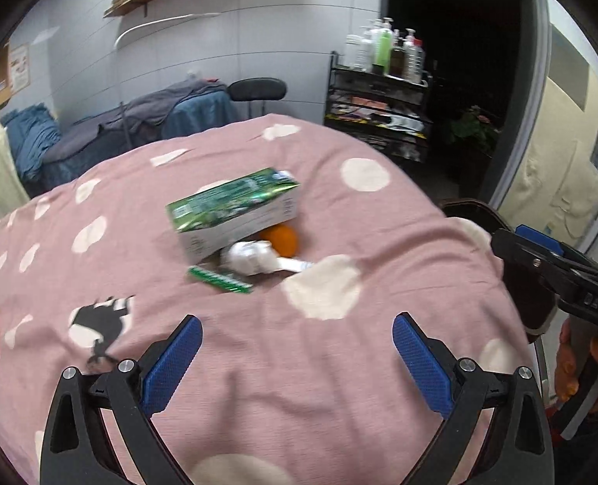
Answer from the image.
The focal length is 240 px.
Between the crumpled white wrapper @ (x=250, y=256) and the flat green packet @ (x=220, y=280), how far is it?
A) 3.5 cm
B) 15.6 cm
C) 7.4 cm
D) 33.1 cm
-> A
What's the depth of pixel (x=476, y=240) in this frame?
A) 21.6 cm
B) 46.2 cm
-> A
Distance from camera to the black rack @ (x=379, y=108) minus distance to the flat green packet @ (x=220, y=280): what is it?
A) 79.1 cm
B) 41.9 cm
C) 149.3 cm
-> B
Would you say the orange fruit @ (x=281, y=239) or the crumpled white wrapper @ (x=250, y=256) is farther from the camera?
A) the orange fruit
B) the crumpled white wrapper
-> A
